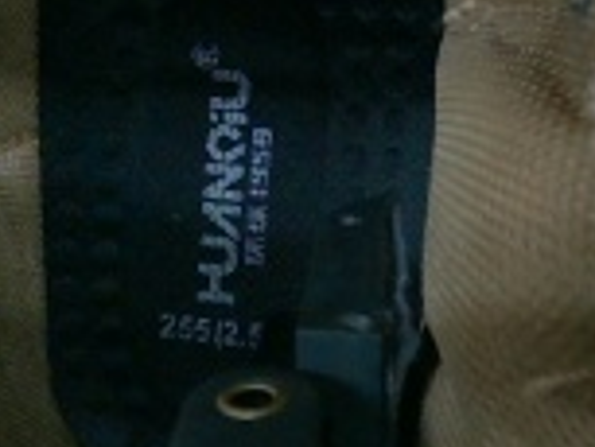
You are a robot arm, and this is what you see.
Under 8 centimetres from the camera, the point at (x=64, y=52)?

no

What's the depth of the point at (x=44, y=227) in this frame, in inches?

7.0 inches

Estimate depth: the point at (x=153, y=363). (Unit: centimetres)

18.0 centimetres

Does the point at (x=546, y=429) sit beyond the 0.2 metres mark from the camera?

no

